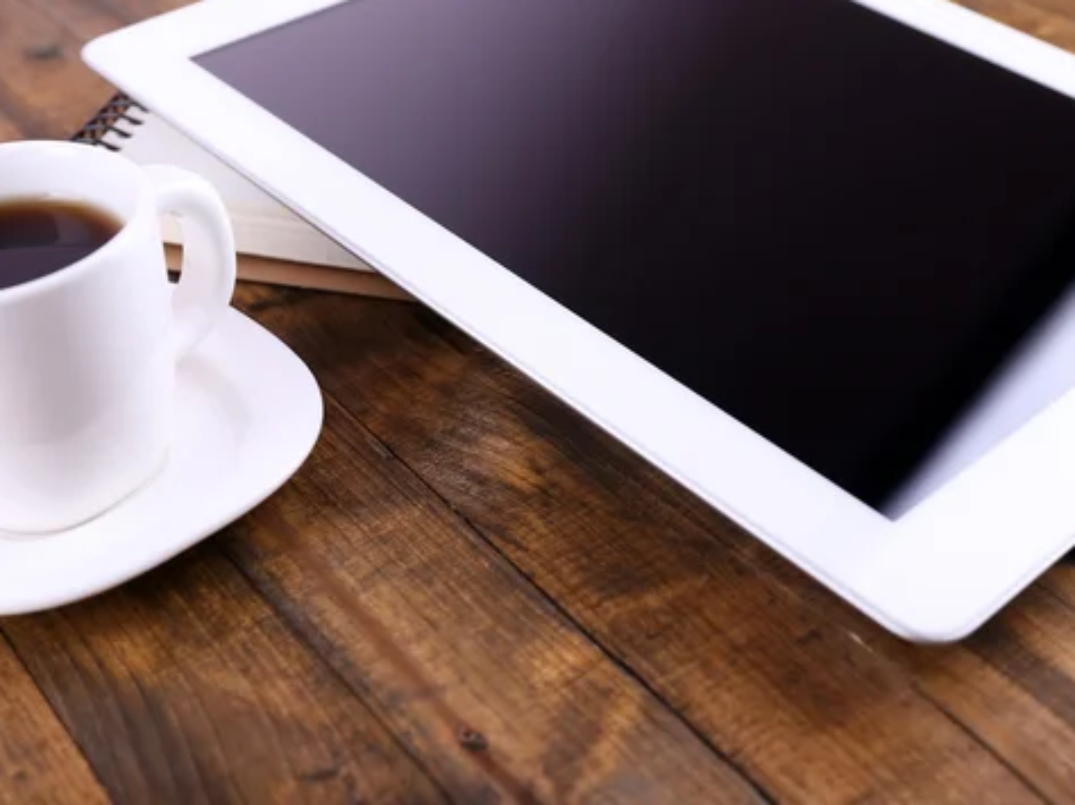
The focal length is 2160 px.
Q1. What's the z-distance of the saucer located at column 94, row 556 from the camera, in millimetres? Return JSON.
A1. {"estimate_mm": 524}

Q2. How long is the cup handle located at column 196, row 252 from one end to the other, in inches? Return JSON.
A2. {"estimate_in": 1.7}

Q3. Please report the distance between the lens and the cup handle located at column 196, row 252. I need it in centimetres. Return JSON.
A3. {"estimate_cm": 55.9}

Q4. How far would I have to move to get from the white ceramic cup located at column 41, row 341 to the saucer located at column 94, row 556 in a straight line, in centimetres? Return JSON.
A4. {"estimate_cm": 5.9}

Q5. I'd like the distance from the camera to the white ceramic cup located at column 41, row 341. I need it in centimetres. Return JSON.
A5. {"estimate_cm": 49.7}

